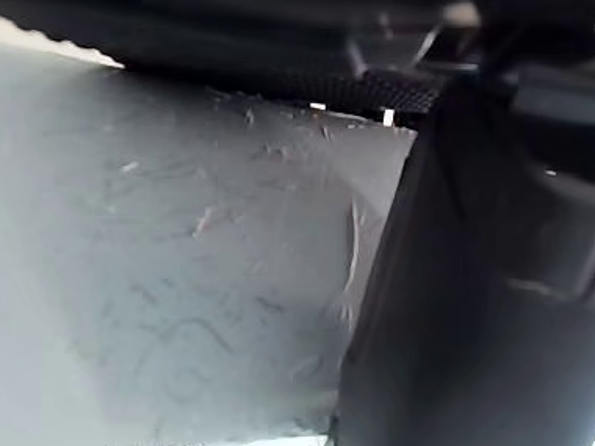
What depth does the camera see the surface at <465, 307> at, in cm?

5.9 cm

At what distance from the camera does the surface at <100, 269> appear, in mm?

85 mm

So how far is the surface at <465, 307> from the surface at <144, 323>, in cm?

5.5 cm

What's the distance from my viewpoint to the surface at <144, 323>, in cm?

8.6 cm

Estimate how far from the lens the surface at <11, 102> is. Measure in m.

0.088 m

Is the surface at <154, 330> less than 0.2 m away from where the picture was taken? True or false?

True

